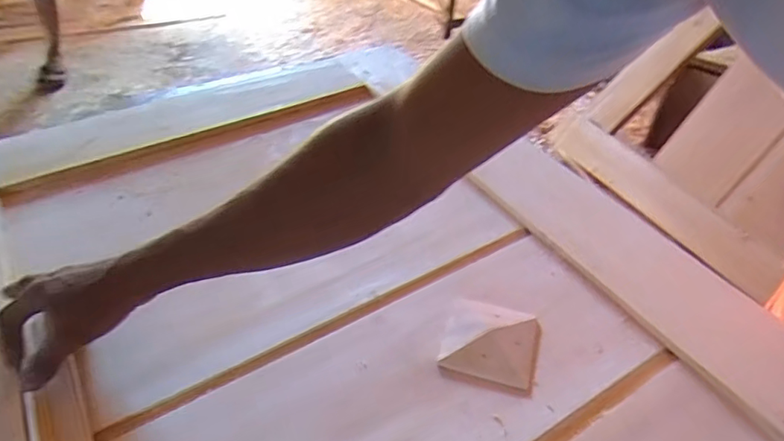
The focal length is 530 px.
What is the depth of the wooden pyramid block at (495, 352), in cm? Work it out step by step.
Opposite edges: (443, 332), (537, 355)
Physical size ≈ 9.7 cm
Size in the image = √((537 - 443)² + (355 - 332)²) = 97 px
Depth = focal length × physical size / size in the image = 530 × 9.7 / 97 = 53.0 cm
